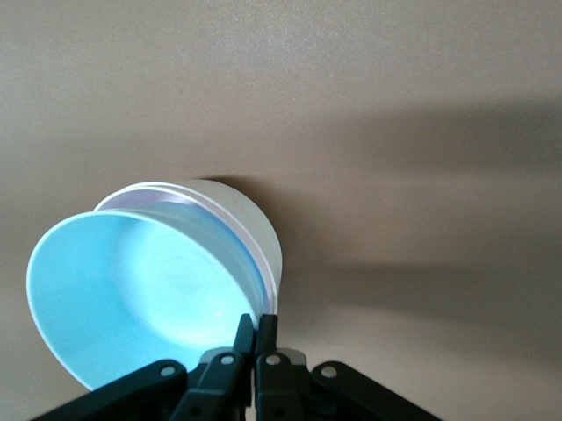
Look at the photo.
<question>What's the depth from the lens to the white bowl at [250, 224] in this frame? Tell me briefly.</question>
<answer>Somewhere near 178 mm.</answer>
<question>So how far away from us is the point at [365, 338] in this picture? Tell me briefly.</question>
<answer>It's 222 mm away.</answer>
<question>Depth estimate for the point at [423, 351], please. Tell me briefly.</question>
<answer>212 mm, roughly.</answer>
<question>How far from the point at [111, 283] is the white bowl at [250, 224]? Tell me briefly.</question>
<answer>Roughly 88 mm in a straight line.</answer>
